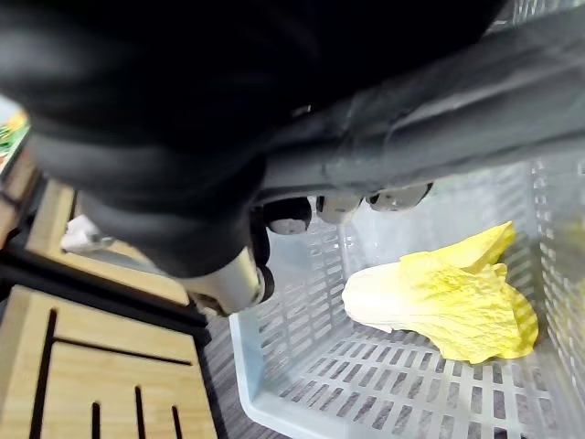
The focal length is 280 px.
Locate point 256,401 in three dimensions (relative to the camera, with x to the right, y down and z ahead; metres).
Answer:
(-0.026, 0.154, 0.250)

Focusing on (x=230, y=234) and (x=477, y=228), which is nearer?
(x=230, y=234)

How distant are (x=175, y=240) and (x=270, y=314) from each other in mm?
247

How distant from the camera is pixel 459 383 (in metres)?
0.23

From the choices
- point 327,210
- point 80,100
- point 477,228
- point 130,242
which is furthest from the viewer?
point 477,228

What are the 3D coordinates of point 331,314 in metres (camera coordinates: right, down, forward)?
(0.057, 0.103, 0.341)

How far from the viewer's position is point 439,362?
256mm

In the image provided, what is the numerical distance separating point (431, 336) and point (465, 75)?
11.15 inches

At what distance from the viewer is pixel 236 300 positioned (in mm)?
96

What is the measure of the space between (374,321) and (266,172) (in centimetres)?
29.5

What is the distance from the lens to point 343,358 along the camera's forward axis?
29.6cm

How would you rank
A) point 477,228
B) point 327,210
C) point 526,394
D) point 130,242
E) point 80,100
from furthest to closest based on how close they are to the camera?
point 477,228
point 526,394
point 327,210
point 130,242
point 80,100

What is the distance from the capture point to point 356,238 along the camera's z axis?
0.37m

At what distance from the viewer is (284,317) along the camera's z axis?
302 millimetres

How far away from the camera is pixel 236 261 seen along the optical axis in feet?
0.26

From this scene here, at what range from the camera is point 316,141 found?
0.06m

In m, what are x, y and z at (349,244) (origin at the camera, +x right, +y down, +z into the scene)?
(0.087, 0.019, 0.374)

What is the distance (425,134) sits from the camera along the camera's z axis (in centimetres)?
5.3

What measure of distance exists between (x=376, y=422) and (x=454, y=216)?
21.5 cm

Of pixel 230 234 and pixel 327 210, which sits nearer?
pixel 230 234

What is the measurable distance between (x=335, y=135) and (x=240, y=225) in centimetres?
3.1

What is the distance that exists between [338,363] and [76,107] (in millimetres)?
310

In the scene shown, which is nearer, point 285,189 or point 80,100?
point 80,100
